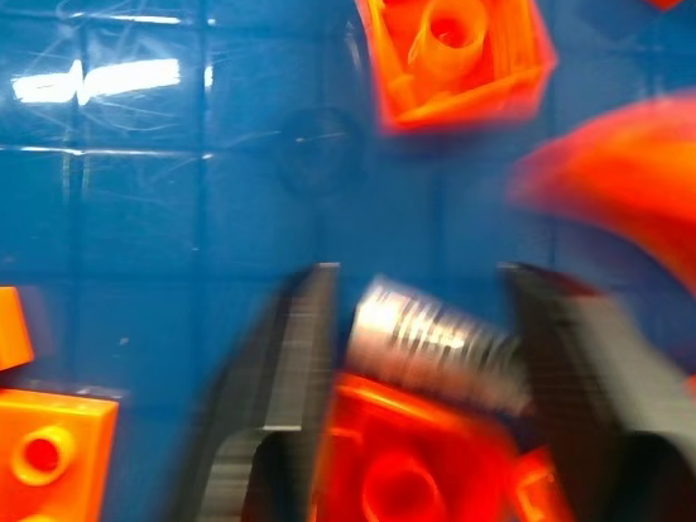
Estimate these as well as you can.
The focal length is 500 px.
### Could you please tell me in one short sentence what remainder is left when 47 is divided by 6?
The remainder is 5.

### How far off is the point at x=435, y=339 from whoever took this picture, in centimetres? Just the number.
10.8

### Tell me the distance from the camera to point x=332, y=6. In centimetres, please. Just the number.
12.1

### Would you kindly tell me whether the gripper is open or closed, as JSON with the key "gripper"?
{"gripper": "open"}

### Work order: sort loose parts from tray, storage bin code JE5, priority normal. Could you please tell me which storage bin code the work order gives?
Bin code JE5

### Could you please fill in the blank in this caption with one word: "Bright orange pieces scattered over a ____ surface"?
Blue

### depth from camera for point x=302, y=441
In centimetres, please. Just the number.
6.5

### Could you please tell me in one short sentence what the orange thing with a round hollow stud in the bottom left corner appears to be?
It appears to be a plastic toy building brick.

